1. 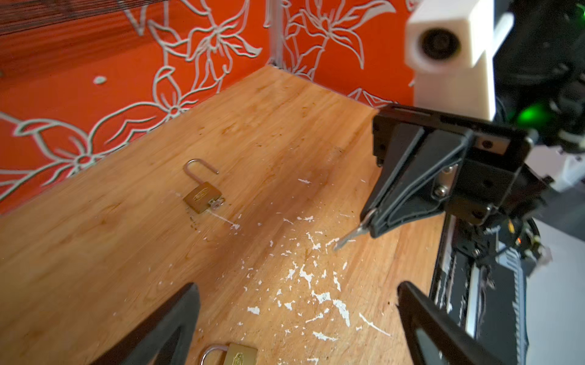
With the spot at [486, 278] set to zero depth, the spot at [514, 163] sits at -9.4 in.
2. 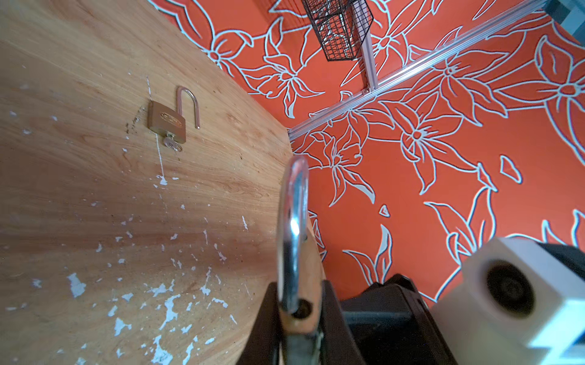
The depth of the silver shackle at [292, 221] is 2.2 in.
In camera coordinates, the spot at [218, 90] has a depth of 20.6 in.
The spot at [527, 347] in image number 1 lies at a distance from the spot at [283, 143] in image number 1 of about 22.0 in.
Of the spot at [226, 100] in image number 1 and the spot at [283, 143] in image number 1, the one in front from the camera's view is the spot at [283, 143] in image number 1.
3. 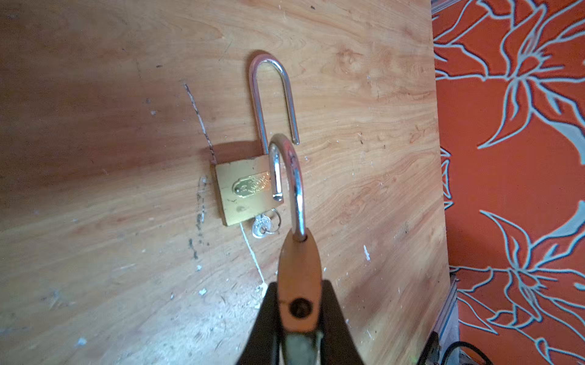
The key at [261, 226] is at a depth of 7.1 in.
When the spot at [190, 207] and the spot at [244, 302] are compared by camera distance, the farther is the spot at [244, 302].
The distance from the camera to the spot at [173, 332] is 5.7 in.
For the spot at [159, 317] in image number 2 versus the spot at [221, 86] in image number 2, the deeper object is the spot at [221, 86] in image number 2.
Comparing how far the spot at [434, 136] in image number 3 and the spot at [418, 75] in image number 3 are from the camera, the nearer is the spot at [418, 75] in image number 3.
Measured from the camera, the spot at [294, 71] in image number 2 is 26.8 in away.
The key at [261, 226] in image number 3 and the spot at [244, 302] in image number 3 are 2.5 in apart.
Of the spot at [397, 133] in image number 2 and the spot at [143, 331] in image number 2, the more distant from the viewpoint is the spot at [397, 133] in image number 2.
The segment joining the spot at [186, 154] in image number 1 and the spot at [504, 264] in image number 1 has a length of 27.7 in.
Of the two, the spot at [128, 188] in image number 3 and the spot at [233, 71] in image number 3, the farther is the spot at [233, 71] in image number 3.
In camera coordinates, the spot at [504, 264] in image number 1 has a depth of 15.2 in.
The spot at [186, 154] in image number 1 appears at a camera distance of 19.8 in.
